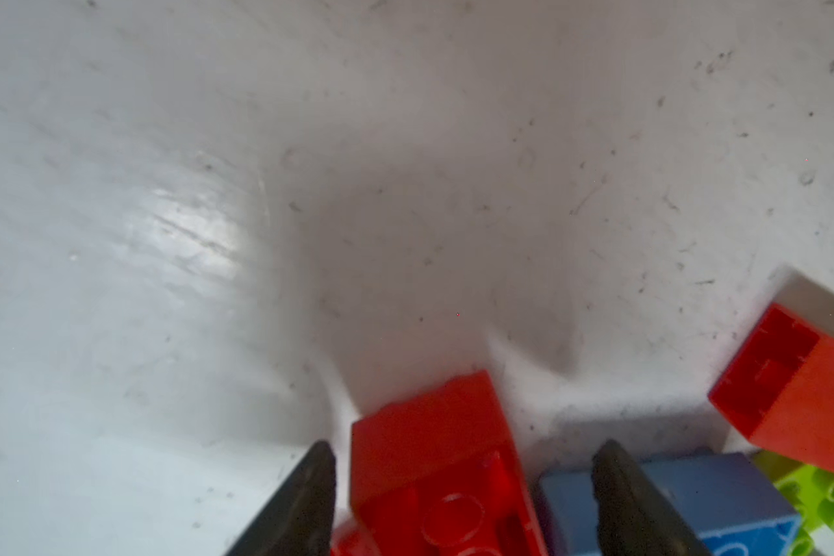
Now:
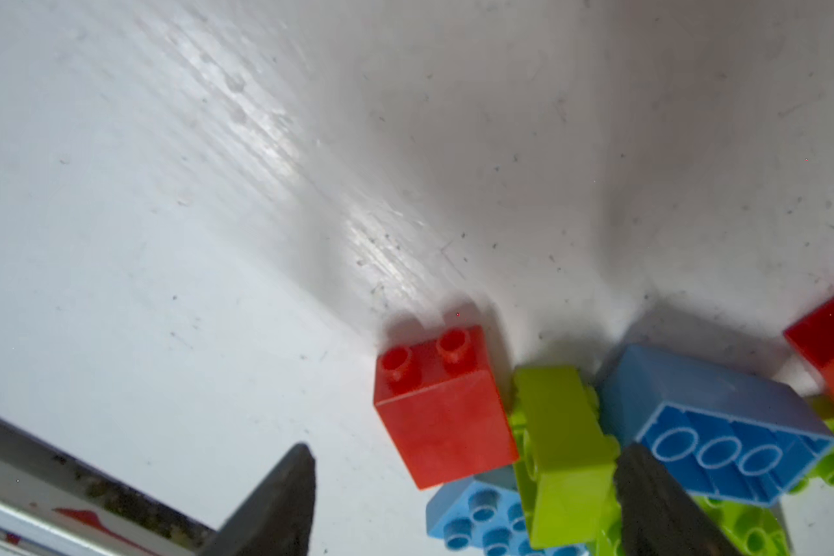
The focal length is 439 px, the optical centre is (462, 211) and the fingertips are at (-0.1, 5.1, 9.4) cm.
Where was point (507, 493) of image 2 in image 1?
out of view
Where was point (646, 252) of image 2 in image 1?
[506, 389]
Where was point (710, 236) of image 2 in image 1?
[567, 347]
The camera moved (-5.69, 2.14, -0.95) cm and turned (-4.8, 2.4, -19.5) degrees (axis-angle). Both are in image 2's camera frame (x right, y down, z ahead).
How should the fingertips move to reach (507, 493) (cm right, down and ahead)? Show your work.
In image 1: out of view, so can't triangulate
Estimated depth ≈ 14.5 cm
Right of the camera ≈ 1.5 cm
Down from the camera ≈ 8.7 cm
Offset = (right, down, depth) − fingertips = (1.5, 8.7, 14.5) − (-0.1, 5.1, 9.4) = (1.6, 3.6, 5.1) cm
If I closed now, would that point be between the fingertips? no
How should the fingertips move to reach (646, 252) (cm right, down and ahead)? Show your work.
In image 1: (506, 389)
Lens distortion: small
With the camera's turn undone = (506, 389) rotated by (4.8, -2.4, 19.5) degrees = (433, 349)
Disparity in x = 433 − 646 = -213 px
Pixels from centre = 433 − 462 = -29 px
Depth = (focal length × move right − pixels from centre × move ahead) / disparity = (439 × (-5.69) − (-29) × (-0.95)) / (-213) = (-2497.91 − 27.55) / (-213) = -2525.46 / (-213) = 11.9 cm
Right of the camera = (x − centre x) × depth / focal length = (646 − 462) × 11.9 / 439 = 5.0 cm
Down from the camera = (y − centre y) × depth / focal length = (252 − 211) × 11.9 / 439 = 1.1 cm
Offset = (right, down, depth) − fingertips = (5.0, 1.1, 11.9) − (-0.1, 5.1, 9.4) = (5.1, -4.0, 2.5) cm
If I closed now, would that point be between the fingertips? no
